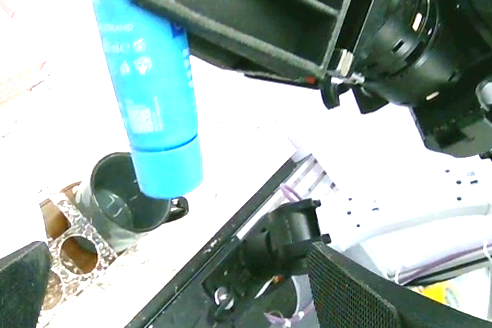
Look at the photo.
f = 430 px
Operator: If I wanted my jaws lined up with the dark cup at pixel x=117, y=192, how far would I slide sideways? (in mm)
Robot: 87 to the left
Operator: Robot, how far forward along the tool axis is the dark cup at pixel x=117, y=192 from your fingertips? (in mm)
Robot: 248
